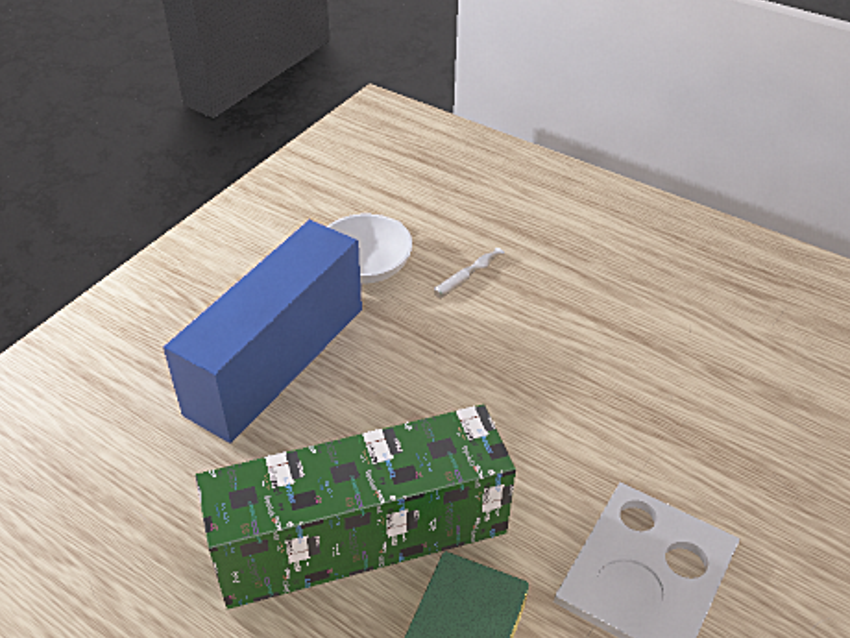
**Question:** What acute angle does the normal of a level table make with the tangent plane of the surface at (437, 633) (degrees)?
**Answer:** 90°

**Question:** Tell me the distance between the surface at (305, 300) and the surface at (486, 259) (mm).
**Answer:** 221mm

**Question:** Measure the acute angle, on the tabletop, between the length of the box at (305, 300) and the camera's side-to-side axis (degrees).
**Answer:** 58°

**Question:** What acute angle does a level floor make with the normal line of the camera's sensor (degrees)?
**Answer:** 45°

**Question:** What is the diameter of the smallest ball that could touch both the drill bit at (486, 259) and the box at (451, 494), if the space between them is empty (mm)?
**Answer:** 202mm

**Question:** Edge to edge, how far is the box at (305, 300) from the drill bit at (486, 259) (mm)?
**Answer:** 72mm

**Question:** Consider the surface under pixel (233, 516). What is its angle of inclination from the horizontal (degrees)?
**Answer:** 0°

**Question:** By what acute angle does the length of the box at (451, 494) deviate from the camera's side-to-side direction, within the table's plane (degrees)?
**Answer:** 18°

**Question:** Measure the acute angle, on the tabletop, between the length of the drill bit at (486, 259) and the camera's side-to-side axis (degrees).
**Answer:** 45°

